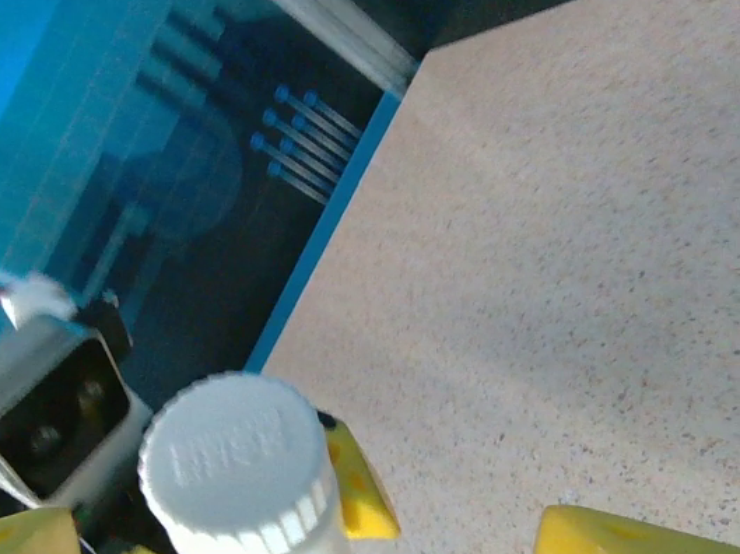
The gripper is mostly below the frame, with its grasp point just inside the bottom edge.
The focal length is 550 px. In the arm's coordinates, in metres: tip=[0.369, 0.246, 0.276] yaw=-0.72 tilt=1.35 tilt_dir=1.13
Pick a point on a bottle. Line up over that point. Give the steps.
Bottle: pixel (239, 474)
Going straight down, the gripper lands: right of the image
Error right in the image ~ -0.019 m
Error up in the image ~ 0.019 m
Image right, in the arm's axes = (cos(yaw), sin(yaw)) = (cos(-0.72), sin(-0.72)) = (0.752, -0.659)
Image up, in the arm's axes = (-sin(yaw), cos(yaw)) = (0.659, 0.752)
Move = error right * image right + error up * image up = -0.019 * (0.752, -0.659) + 0.019 * (0.659, 0.752) = (-0.002, 0.027) m
New position = tip + move = (0.369, 0.246) + (-0.002, 0.027) = (0.367, 0.273) m
Distance to move = sqrt((-0.002)**2 + 0.027**2) = 0.027 m
Lined up before moving (within 0.02 m)? 0.027 >= 0.02, so no
